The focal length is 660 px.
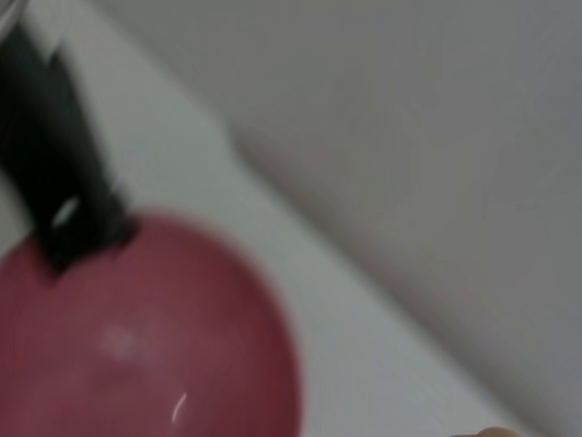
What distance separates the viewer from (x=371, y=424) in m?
0.482

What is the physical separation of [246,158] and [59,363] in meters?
0.242

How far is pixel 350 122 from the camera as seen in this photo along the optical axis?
49.9 cm

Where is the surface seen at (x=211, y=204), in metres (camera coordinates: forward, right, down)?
(0.542, -0.065, -0.012)

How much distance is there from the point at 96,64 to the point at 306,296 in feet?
0.879

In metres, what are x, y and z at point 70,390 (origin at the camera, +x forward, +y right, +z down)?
(0.413, -0.133, 0.104)

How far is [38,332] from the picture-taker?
40.8 centimetres

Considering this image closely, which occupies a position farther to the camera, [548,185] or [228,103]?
[228,103]

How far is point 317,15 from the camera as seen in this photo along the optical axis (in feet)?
1.549

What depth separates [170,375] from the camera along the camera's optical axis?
0.435 m

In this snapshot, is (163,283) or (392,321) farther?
(392,321)

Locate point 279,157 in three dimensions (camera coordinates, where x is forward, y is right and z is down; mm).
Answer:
(558, -10, -52)

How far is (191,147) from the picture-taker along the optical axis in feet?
1.883

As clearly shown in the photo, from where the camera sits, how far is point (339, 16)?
1.519ft

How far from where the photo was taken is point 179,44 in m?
0.559

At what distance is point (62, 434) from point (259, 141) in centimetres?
27.3

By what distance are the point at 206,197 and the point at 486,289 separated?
232 millimetres

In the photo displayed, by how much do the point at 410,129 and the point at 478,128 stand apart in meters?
0.052

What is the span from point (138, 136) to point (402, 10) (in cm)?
23.7

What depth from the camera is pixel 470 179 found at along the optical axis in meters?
0.460

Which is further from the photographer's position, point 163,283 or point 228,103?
point 228,103
